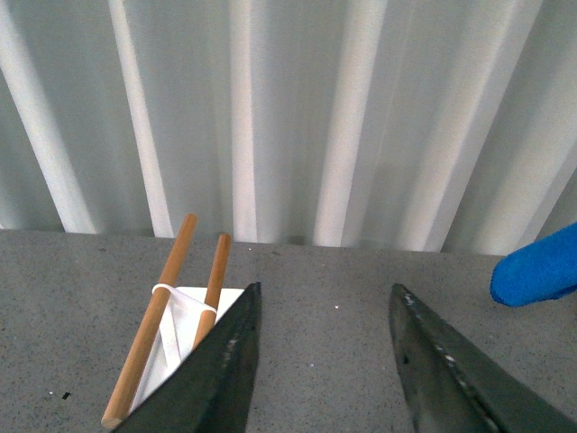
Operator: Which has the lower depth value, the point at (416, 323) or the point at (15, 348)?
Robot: the point at (416, 323)
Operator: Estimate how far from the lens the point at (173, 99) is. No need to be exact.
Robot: 50 centimeters
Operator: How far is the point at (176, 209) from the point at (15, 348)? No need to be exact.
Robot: 28 centimeters
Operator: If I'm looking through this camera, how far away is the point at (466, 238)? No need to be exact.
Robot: 67 centimeters
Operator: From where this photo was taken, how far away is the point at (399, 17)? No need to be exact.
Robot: 43 centimeters
